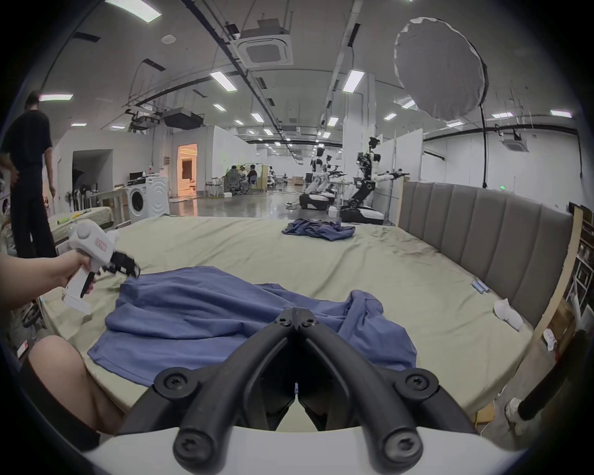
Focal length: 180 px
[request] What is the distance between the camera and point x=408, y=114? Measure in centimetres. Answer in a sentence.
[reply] The camera is separated from point x=408, y=114 by 622.1 cm.
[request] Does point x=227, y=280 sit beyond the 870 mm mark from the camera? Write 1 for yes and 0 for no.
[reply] 0
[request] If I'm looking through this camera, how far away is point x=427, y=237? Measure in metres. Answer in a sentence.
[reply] Looking through the camera, point x=427, y=237 is about 0.809 m away.
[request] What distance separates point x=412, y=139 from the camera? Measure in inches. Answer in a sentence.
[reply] The distance from the camera to point x=412, y=139 is 88.2 in.
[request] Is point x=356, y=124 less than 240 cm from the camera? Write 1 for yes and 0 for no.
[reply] 0
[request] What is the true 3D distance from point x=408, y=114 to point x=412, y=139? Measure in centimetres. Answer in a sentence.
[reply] The real-world distance between point x=408, y=114 and point x=412, y=139 is approximately 707.3 cm.
